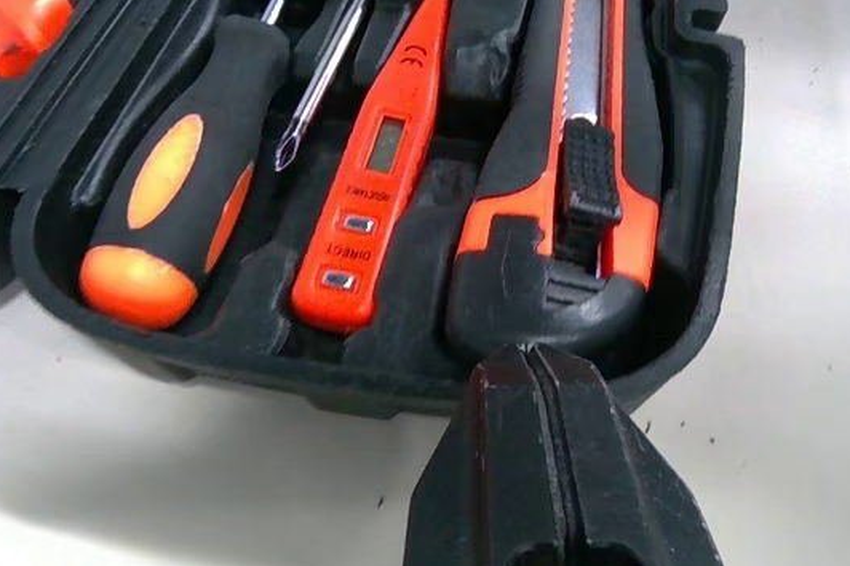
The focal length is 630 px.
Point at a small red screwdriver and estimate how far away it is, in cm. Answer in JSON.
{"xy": [371, 170], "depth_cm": 13.3}
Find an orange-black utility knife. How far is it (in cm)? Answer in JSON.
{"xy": [636, 219], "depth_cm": 12.2}
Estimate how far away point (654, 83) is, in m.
0.148
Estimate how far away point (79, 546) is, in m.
0.106
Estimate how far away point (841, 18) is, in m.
0.189
